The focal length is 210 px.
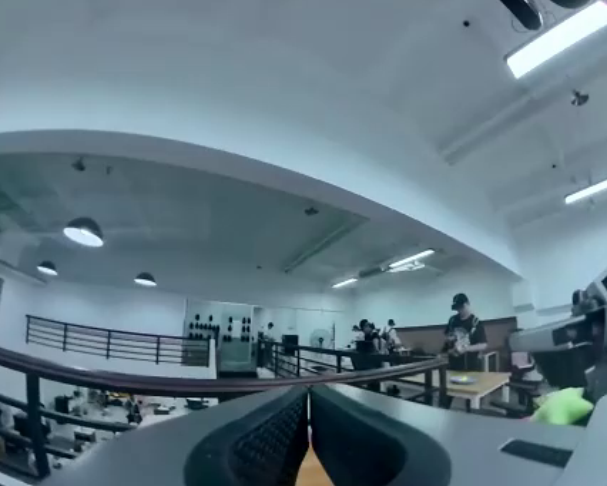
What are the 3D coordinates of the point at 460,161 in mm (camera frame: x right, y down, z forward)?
(2229, -1242, 2671)

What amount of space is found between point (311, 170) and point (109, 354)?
6.455 m

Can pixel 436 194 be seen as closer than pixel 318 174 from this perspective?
No

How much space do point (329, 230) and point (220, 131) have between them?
11.985 ft

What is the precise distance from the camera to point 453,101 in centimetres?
209.2

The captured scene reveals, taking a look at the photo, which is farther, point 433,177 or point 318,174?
point 433,177

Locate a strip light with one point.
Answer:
(566,39)

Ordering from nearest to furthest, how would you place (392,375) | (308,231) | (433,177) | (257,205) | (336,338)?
(392,375) → (433,177) → (257,205) → (308,231) → (336,338)

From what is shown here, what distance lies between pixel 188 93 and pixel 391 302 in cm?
582.9

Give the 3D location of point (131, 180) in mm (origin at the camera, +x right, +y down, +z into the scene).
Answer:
(-2753, -1114, 2965)

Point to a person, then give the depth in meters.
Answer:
(460, 325), 2.053 meters

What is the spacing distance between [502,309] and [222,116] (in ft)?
18.130

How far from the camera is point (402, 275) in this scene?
562.0 cm

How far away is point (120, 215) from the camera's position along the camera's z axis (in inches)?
144.21

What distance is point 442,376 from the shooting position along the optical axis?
1322 mm

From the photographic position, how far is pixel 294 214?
4136 mm

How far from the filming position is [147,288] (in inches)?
196.49

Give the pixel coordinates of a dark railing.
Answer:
(61, 371)

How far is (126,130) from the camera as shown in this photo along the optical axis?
3.034 ft

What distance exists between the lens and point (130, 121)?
955 mm
